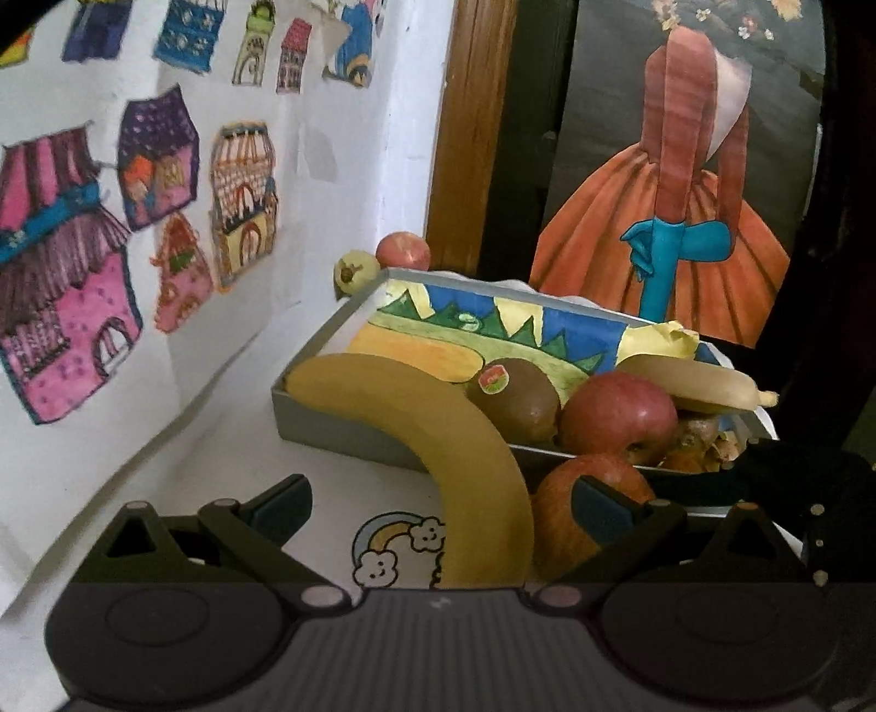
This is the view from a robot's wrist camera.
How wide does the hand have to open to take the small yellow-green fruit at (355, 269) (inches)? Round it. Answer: about 2 in
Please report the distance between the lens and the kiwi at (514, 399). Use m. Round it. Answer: about 0.23 m
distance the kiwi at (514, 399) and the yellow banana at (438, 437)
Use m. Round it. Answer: about 0.07 m
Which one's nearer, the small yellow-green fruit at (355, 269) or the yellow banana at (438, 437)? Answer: the yellow banana
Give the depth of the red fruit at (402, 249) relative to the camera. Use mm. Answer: about 461 mm
